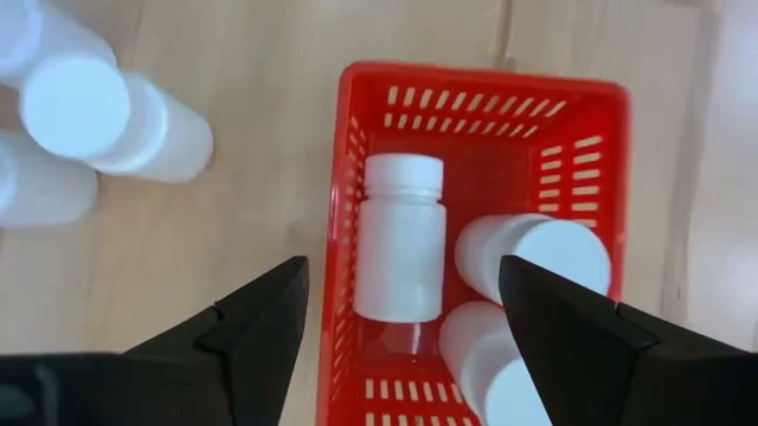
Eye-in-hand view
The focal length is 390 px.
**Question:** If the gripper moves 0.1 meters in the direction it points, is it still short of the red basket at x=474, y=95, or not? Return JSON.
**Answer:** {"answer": false}

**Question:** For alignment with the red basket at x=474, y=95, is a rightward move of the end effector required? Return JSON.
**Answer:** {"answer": true}

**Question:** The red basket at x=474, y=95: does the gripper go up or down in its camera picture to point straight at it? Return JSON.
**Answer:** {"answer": "up"}

